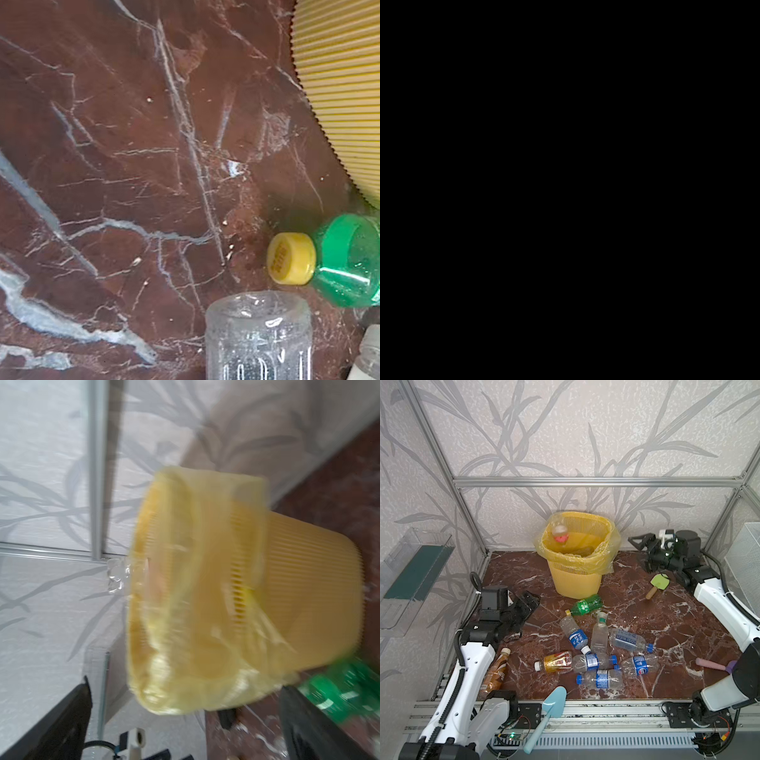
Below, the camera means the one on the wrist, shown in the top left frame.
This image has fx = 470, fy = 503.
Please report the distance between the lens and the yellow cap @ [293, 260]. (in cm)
28.1 cm
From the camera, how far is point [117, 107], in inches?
10.8 in
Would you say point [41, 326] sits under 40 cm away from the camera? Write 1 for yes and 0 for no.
1
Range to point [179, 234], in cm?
29.5 cm
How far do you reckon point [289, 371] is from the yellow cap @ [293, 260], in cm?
5.9 cm
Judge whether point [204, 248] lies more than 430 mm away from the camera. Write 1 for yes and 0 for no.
0
